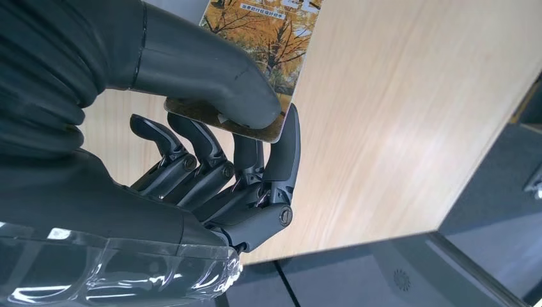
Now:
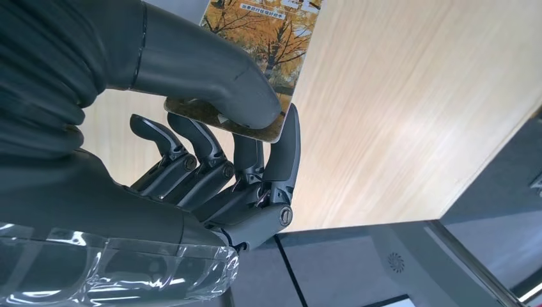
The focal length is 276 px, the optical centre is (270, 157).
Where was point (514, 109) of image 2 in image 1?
[491, 114]
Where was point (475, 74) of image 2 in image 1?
[449, 83]
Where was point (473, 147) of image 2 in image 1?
[459, 154]
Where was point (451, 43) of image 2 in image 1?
[421, 56]
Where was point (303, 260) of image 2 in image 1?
[306, 287]
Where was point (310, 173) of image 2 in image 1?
[299, 193]
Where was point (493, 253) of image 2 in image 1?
[499, 262]
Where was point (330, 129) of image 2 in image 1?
[315, 147]
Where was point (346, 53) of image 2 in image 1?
[322, 72]
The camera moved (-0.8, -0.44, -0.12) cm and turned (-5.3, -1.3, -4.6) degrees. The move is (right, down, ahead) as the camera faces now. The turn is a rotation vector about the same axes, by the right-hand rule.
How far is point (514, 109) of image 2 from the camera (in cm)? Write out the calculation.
Match in image 1: (491, 114)
Lens distortion: small
With the camera's turn undone = (491, 114) rotated by (5.3, 1.3, 4.6) degrees = (509, 105)
Parallax in x = 509 − 514 = -5 px, too small to triangulate
Estimated depth ≈ 39.0 cm
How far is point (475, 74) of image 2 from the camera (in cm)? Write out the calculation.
Match in image 1: (449, 83)
Lens distortion: small
With the camera's turn undone = (449, 83) rotated by (5.3, 1.3, 4.6) degrees = (470, 69)
Parallax in x = 470 − 475 = -5 px, too small to triangulate
Estimated depth ≈ 31.8 cm
